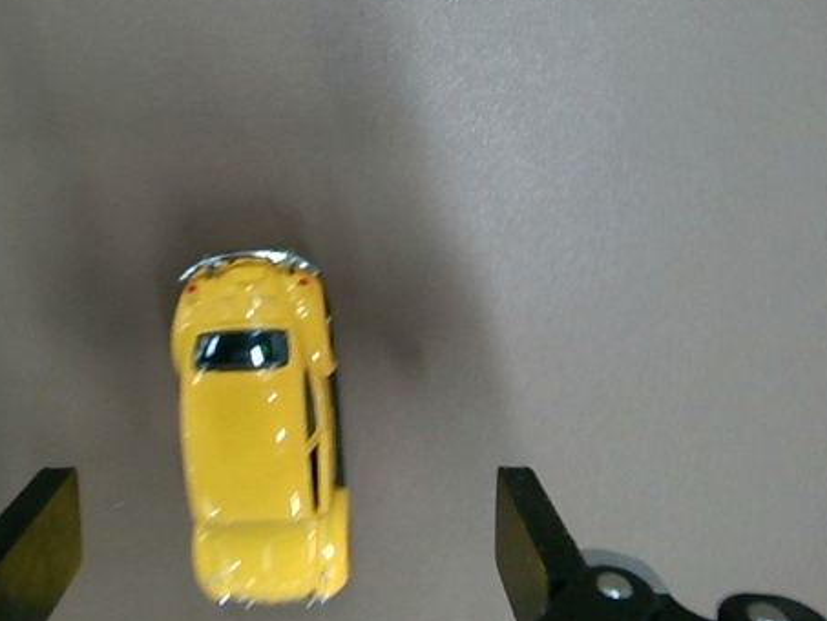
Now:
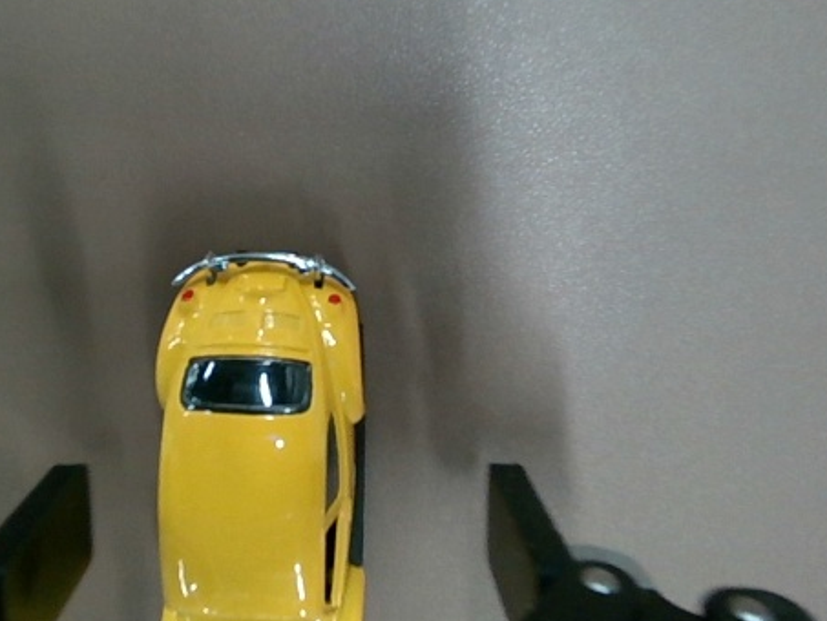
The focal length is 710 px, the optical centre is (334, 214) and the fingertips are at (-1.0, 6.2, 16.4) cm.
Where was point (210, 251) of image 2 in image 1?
[207, 252]
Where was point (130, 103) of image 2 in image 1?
[137, 122]
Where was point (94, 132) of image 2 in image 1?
[108, 149]
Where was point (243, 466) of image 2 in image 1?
[242, 415]
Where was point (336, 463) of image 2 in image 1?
[313, 405]
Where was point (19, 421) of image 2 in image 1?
[63, 391]
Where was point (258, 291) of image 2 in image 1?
[245, 280]
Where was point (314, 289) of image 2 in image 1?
[288, 276]
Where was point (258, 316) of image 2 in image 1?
[246, 299]
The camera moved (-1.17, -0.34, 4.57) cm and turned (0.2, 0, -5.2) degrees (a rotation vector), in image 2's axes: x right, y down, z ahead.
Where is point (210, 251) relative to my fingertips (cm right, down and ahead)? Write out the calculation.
In image 1: (207, 252)
Lens distortion: small
Without the rotation = (207, 252) rotated by (-0.2, 0, 5.2) degrees = (204, 243)
Parallax in y = 243 - 251 = -8 px, too small to triangulate
Depth by eye ≈ 16.8 cm
Right of the camera = (x - centre x) × depth / focal length = (210 - 334) × 16.8 / 710 = -2.9 cm
Down from the camera = (y - centre y) × depth / focal length = (251 - 214) × 16.8 / 710 = 0.9 cm
Offset = (right, down, depth) - fingertips = (-2.9, 0.9, 16.8) - (-1.0, 6.2, 16.4) = (-1.9, -5.3, 0.4) cm
If I closed now, would that point be between the fingertips? no
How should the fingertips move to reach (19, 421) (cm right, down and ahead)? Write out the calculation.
In image 1: (63, 391)
Lens distortion: small
Without the rotation = (63, 391) rotated by (-0.2, 0, 5.2) degrees = (48, 368)
Parallax in y = 368 - 421 = -53 px
Pixels from centre = 368 - 214 = 154 px
Depth = (focal length × move down - pixels from centre × move ahead) / parallax = (710 × (-0.34) - 154 × 4.57) / (-53) = (-241.4 - 703.78) / (-53) = -945.18 / (-53) = 17.8 cm
Right of the camera = (x - centre x) × depth / focal length = (19 - 334) × 17.8 / 710 = -7.9 cm
Down from the camera = (y - centre y) × depth / focal length = (421 - 214) × 17.8 / 710 = 5.2 cm
Offset = (right, down, depth) - fingertips = (-7.9, 5.2, 17.8) - (-1.0, 6.2, 16.4) = (-6.9, -1.0, 1.4) cm
If I closed now, would that point be between the fingertips? no
